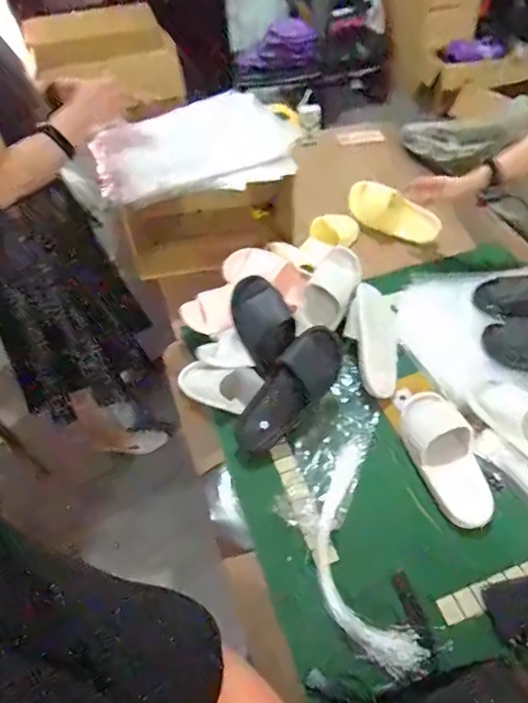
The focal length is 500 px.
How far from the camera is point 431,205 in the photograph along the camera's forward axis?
1308mm

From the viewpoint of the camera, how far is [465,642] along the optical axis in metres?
0.673

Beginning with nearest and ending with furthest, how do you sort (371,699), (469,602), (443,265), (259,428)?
(371,699) → (469,602) → (259,428) → (443,265)

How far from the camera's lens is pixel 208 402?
994mm

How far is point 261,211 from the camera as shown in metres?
1.376

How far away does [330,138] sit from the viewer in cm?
161.8

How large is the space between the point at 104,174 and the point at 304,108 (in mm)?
797

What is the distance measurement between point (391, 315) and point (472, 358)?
202 mm

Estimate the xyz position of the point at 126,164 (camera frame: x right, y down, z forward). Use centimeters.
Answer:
(-31.7, -43.2, 121.1)

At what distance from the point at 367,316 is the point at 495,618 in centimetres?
62.8

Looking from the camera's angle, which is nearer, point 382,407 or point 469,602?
point 469,602

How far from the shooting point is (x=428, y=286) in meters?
1.188

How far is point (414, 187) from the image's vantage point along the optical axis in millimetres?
1314

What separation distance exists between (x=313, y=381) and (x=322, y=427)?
9.1 centimetres

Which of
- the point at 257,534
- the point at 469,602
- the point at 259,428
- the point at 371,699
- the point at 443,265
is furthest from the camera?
the point at 443,265

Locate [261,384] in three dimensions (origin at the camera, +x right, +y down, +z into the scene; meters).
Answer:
(-0.005, 0.065, 0.963)

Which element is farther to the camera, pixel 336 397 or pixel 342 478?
pixel 336 397

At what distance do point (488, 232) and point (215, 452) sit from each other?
939 millimetres

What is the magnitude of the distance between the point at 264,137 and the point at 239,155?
0.311 feet

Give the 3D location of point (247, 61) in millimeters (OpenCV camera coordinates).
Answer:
(-77, -1379, 2506)

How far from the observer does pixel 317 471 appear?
34.70 inches

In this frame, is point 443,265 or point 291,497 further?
point 443,265

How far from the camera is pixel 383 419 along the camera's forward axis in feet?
3.167
